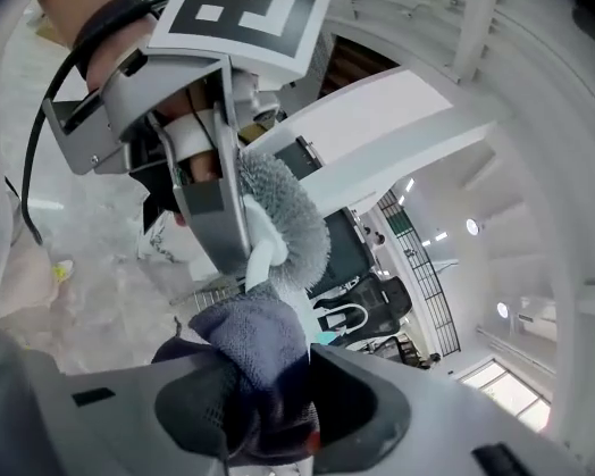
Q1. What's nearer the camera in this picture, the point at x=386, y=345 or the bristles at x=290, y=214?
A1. the bristles at x=290, y=214

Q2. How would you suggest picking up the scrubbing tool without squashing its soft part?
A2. Grip it by the white handle and keep the jaws clear of the grey bristles.

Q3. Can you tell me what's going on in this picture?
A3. A wide-angle wrist view shows gripper jaws with a dark bluish-grey cloth between them, next to a round grey-bristled brush held by another gripper-like device, in a bright white room with office chairs.

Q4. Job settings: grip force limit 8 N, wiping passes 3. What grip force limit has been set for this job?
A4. The grip force limit is 8 N.

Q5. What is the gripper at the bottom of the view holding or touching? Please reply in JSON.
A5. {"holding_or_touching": "dark bluish-grey cloth"}

